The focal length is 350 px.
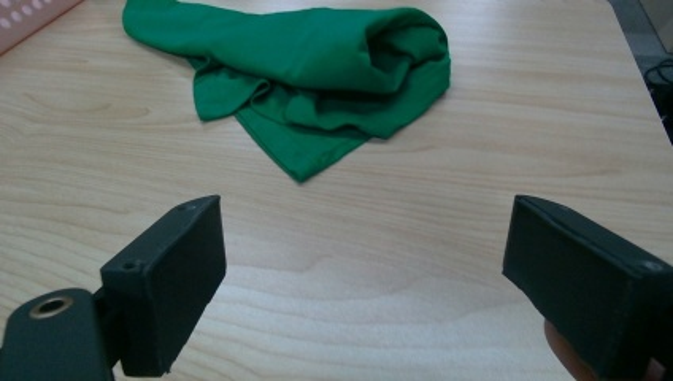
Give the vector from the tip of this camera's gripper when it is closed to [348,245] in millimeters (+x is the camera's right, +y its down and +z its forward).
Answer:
(-2, 25, 84)

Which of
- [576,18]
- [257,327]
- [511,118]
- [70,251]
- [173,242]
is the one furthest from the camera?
[576,18]

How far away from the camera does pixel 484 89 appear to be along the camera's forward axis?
0.271m

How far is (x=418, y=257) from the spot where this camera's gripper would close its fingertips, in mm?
89

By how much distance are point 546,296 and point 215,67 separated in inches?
12.16

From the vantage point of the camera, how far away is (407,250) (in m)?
0.192

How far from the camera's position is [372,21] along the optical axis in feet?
0.700

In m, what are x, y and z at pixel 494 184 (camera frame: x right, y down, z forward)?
(0.099, -0.003, 0.214)

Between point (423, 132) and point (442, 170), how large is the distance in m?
0.037

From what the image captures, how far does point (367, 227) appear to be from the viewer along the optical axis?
7.97 inches

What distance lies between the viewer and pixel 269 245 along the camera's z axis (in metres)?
0.201

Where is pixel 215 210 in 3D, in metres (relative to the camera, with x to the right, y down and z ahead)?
(-0.032, 0.005, 0.090)

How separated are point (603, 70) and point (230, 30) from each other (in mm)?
316

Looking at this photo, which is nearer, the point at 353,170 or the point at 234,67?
the point at 353,170

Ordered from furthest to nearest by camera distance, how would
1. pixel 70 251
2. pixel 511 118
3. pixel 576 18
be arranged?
1. pixel 576 18
2. pixel 511 118
3. pixel 70 251

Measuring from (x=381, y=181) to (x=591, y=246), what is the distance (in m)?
0.157

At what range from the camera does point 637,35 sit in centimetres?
146.8

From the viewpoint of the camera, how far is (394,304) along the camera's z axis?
174 mm

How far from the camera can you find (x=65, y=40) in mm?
384

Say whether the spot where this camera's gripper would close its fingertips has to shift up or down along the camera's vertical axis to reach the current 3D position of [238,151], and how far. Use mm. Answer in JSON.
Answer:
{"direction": "up", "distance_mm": 35}

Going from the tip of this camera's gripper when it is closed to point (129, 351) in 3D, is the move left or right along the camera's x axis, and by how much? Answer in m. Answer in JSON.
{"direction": "left", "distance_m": 0.049}

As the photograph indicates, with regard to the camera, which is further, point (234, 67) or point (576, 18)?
point (576, 18)

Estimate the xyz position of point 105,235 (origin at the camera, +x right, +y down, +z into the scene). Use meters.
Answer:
(-0.144, 0.029, 0.214)

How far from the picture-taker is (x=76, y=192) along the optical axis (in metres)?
0.239

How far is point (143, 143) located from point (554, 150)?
0.972ft

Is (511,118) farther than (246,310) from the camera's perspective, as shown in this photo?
Yes

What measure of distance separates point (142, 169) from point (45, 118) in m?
0.132
